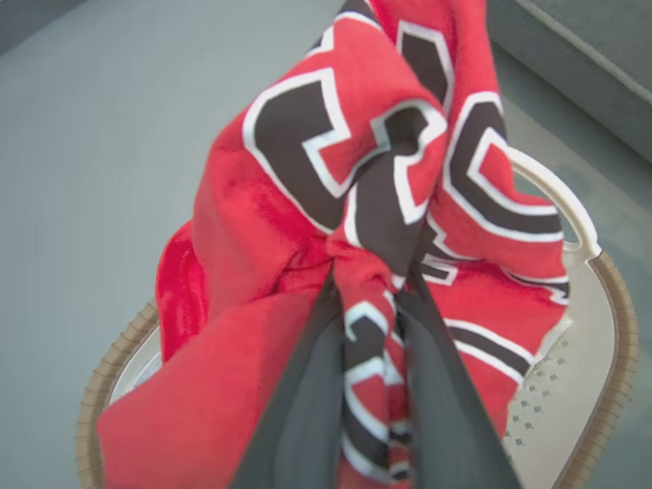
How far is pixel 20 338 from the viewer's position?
0.359m

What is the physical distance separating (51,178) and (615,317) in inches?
21.78

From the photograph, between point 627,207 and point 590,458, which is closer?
point 590,458

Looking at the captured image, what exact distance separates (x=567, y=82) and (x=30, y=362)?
61.6cm

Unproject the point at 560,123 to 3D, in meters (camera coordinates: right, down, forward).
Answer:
(0.309, -0.159, 0.401)

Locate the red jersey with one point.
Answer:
(310,202)

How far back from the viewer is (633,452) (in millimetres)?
308

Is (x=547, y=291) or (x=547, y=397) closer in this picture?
(x=547, y=291)

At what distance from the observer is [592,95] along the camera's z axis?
0.302 metres

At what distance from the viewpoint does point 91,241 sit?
0.381m

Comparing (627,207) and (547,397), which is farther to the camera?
(627,207)

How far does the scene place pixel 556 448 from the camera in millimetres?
205

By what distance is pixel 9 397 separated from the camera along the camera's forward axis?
1.134 feet

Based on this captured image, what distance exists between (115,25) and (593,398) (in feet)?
2.142

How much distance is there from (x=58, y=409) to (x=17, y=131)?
32.0 cm

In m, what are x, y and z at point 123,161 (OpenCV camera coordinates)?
(-0.230, -0.095, 0.403)

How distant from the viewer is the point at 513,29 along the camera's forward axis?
1.056ft

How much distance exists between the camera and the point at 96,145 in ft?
1.342
